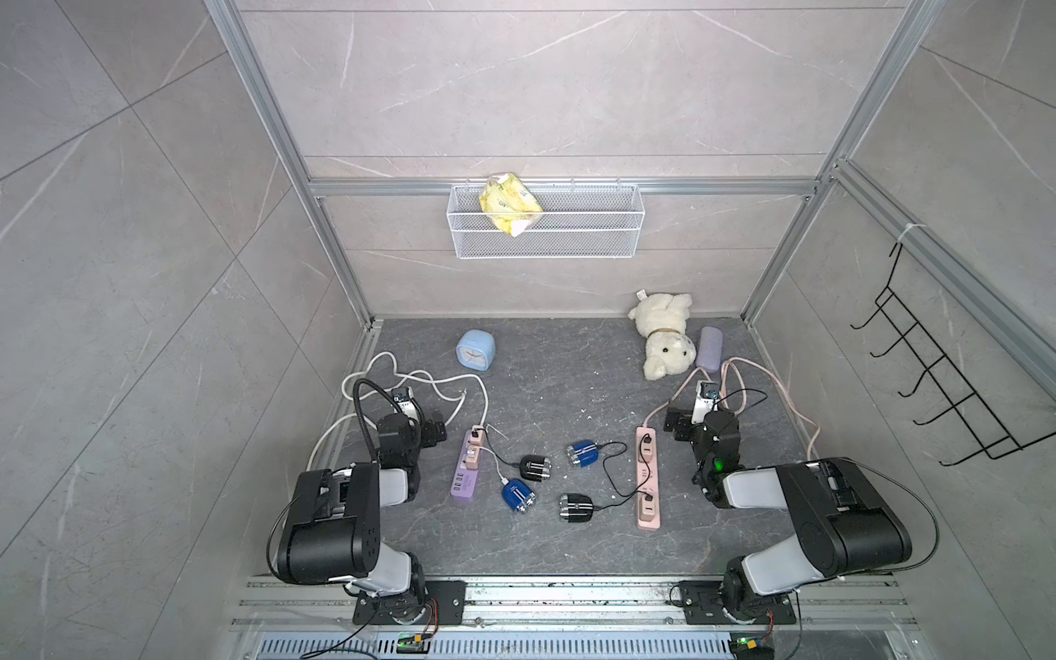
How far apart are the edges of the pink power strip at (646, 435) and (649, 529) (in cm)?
19.1
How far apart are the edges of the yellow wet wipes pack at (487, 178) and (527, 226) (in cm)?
13.7
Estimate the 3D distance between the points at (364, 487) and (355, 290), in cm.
82.6
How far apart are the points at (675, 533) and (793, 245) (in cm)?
78.6
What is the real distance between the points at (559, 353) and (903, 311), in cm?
73.8
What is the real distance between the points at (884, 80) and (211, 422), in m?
1.386
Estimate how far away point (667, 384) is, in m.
1.077
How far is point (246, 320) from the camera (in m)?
0.769
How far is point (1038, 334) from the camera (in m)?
0.543
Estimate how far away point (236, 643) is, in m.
0.715
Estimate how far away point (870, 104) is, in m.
0.798
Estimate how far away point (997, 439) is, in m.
0.586
